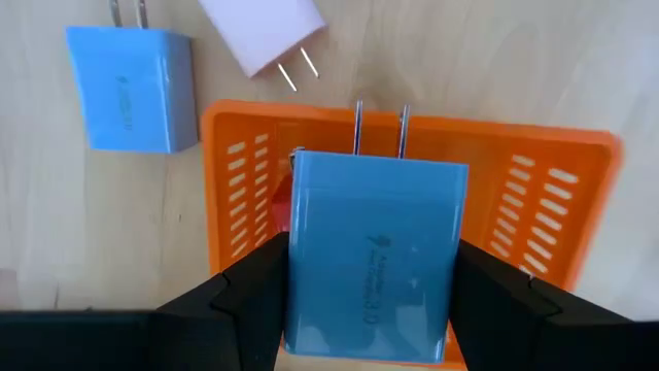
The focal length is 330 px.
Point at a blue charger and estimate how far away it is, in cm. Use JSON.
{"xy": [373, 269], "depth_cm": 8.7}
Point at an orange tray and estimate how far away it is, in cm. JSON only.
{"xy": [577, 196], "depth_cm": 13.1}
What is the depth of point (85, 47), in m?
0.14
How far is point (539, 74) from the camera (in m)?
0.16
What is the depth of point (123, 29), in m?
0.14
